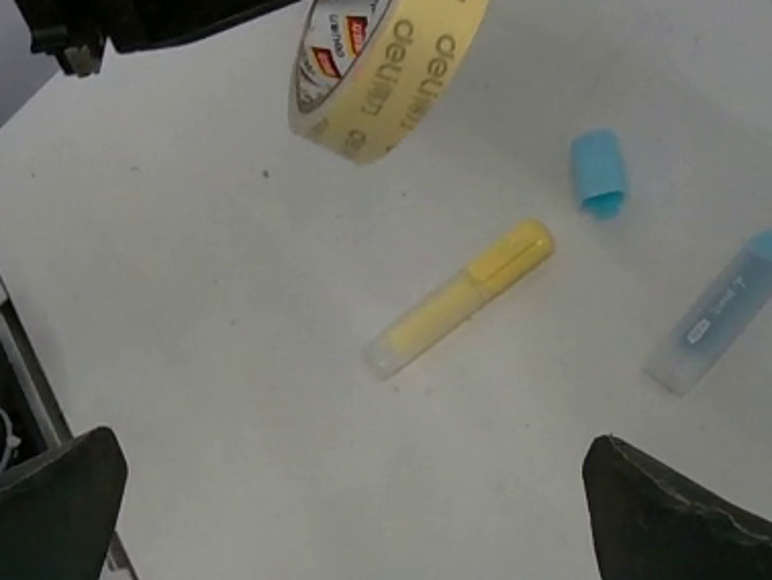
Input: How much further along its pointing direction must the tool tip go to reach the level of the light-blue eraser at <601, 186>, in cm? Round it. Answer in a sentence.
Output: Projected onto the approach axis, the distance from the fingertips to the light-blue eraser at <601, 186> comes to 25 cm.
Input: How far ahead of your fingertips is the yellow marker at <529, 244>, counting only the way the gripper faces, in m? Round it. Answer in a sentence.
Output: The remaining forward travel before the fingers are even with the yellow marker at <529, 244> is 0.23 m.
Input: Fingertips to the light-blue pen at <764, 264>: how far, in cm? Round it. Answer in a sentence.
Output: The distance from the fingertips to the light-blue pen at <764, 264> is 29 cm.
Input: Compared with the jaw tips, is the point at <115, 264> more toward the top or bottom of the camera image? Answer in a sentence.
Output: The point at <115, 264> is nearer the top of the camera image than the jaw tips.
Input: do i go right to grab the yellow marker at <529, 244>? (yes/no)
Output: yes
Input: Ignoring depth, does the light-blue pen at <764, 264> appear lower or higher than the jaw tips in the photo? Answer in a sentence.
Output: In the photo, the light-blue pen at <764, 264> appears higher than the jaw tips.
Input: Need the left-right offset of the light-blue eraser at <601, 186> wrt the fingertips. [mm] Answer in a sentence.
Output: In the left-right direction, the light-blue eraser at <601, 186> is displaced from the claw by 114 mm to the right.
